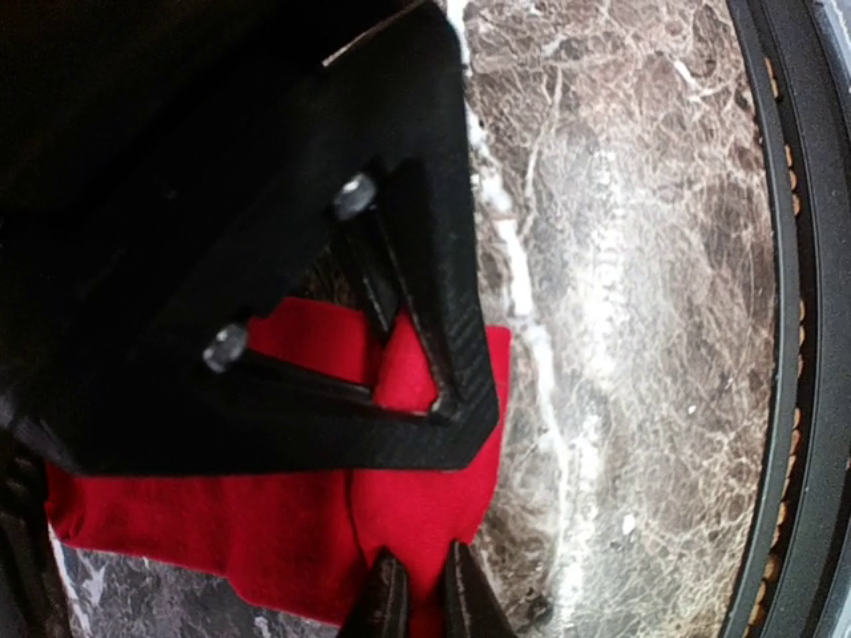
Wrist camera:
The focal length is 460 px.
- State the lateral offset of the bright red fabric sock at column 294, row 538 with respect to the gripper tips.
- 32 millimeters left
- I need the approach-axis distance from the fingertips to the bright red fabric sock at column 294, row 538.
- Roughly 9 millimeters
